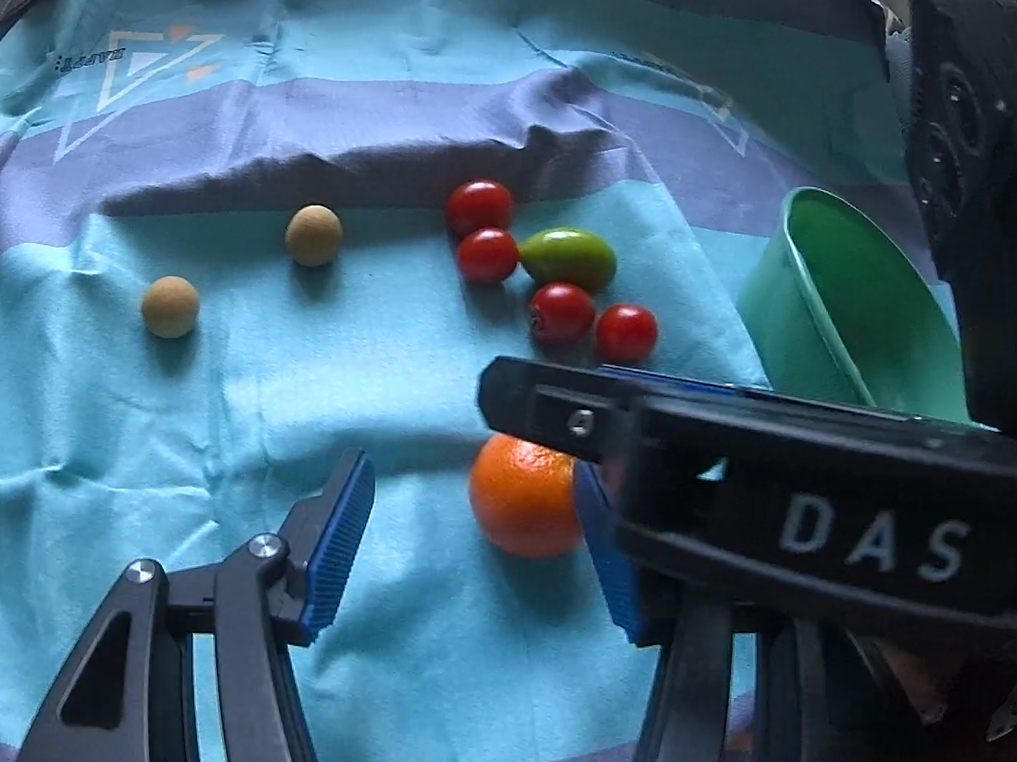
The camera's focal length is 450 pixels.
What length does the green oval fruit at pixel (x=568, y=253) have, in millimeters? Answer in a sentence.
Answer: The real-world length of the green oval fruit at pixel (x=568, y=253) comes to approximately 45 mm.
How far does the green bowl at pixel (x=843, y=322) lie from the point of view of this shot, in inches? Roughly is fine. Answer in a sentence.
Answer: From the lens, the green bowl at pixel (x=843, y=322) is about 10 in away.
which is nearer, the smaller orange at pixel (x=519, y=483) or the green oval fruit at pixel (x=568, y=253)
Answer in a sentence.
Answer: Between the green oval fruit at pixel (x=568, y=253) and the smaller orange at pixel (x=519, y=483), the nearer to the camera turns out to be the smaller orange.
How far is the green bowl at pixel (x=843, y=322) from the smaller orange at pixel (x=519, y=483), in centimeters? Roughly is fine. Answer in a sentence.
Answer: Between the green bowl at pixel (x=843, y=322) and the smaller orange at pixel (x=519, y=483), the distance is 29 cm.
